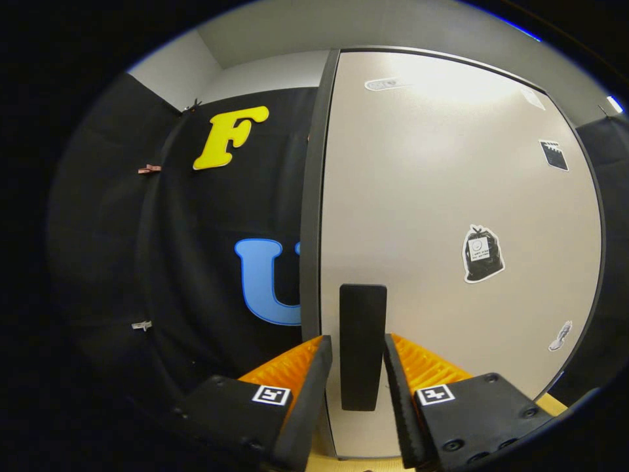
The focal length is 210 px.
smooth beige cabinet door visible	True
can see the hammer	False
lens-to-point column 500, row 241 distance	136 millimeters
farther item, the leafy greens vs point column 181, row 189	Not in this picture
